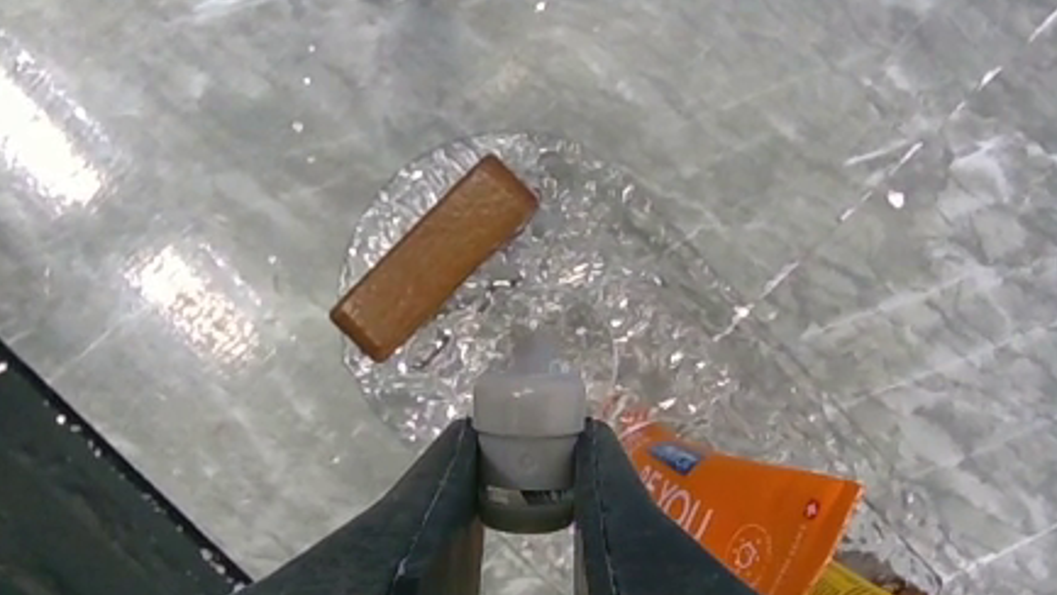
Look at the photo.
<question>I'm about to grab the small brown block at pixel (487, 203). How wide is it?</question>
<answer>About 1.9 cm across.</answer>
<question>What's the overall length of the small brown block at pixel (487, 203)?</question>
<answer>Around 5.9 cm, longest side.</answer>
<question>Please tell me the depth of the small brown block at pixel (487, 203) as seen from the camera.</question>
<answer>About 24.4 cm.</answer>
